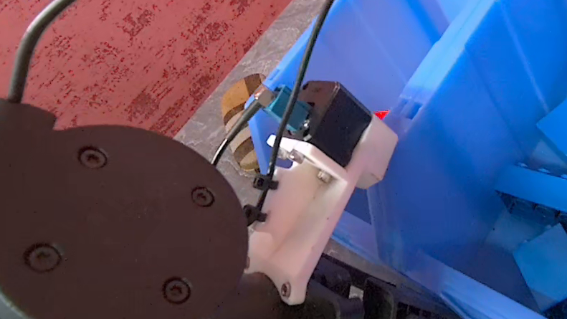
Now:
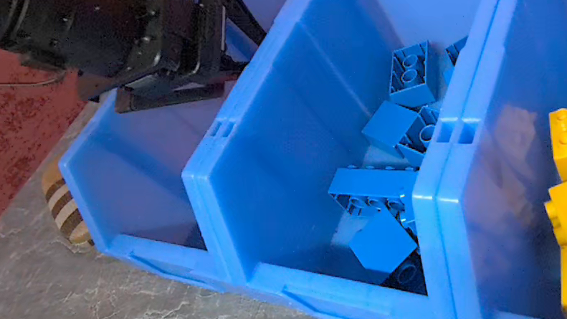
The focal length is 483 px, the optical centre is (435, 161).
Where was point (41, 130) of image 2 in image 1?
[220, 53]
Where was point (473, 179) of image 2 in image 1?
out of view
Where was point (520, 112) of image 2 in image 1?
out of view
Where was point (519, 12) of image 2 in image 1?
out of view
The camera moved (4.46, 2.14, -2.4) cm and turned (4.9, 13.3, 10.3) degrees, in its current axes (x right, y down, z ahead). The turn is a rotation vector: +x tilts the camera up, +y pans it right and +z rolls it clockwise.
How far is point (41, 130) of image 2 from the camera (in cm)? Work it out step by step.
In image 1: (220, 53)
Lens distortion: small, but non-square pixels can throw off triangulation
Depth ≈ 67.0 cm
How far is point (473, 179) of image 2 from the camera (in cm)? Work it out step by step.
In image 1: out of view, so can't triangulate
Depth ≈ 19.6 cm
